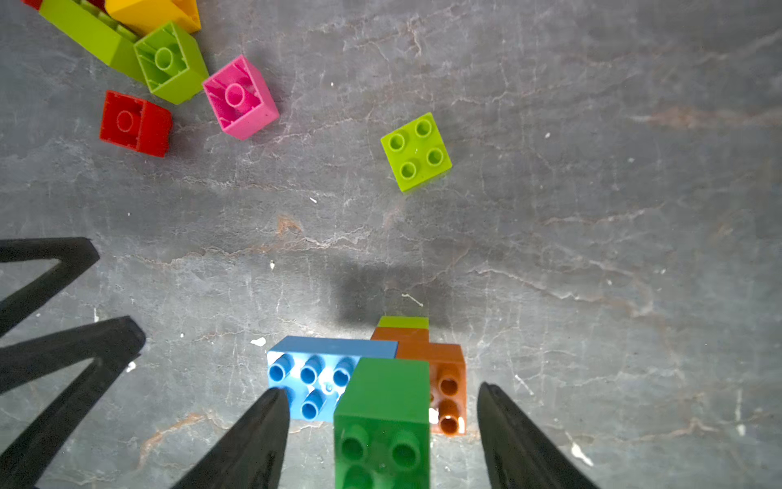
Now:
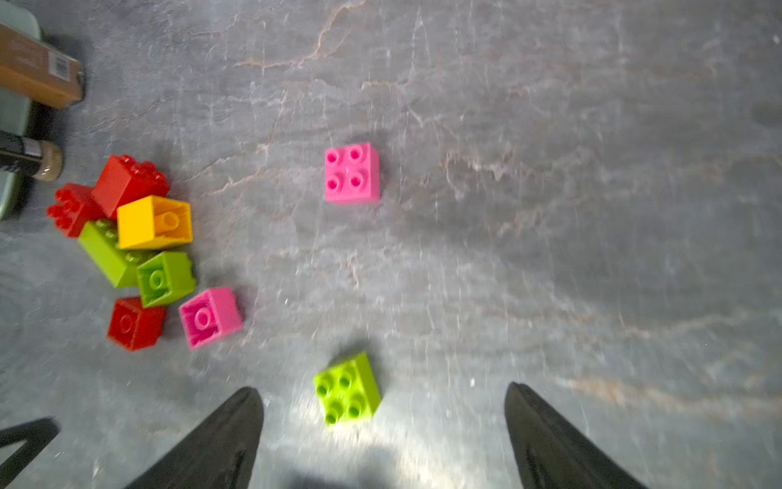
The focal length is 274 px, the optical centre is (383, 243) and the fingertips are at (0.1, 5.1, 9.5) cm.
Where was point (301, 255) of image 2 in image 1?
[349, 27]
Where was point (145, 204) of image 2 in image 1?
out of view
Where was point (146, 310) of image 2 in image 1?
[151, 105]
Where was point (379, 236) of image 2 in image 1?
out of view
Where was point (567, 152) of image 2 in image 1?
out of view
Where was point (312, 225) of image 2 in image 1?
out of view
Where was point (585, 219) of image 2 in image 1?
out of view
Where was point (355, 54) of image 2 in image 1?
out of view
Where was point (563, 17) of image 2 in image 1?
out of view
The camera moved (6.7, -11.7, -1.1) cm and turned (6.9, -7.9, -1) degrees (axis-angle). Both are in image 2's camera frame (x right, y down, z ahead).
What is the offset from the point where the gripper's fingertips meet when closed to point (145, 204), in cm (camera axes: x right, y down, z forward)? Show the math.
Same point in image 1: out of view, so can't triangulate
Depth ≈ 21.0 cm
Right of the camera ≈ -18.3 cm
Down from the camera ≈ -2.8 cm
From the fingertips = (right, down, depth) - fingertips = (-18.3, -2.8, 21.0) - (0.1, 5.1, 9.5) = (-18.4, -7.9, 11.5) cm
If I closed now, would that point be between the fingertips? no
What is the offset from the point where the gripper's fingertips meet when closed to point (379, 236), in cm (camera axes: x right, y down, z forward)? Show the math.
Same point in image 1: out of view, so can't triangulate
Depth ≈ 18.7 cm
Right of the camera = (x - centre x) · depth / focal length = (379 - 383) · 18.7 / 274 = -0.3 cm
Down from the camera = (y - centre y) · depth / focal length = (236 - 243) · 18.7 / 274 = -0.5 cm
From the fingertips = (right, down, depth) - fingertips = (-0.3, -0.5, 18.7) - (0.1, 5.1, 9.5) = (-0.4, -5.6, 9.2) cm
If I closed now, would that point be between the fingertips? no
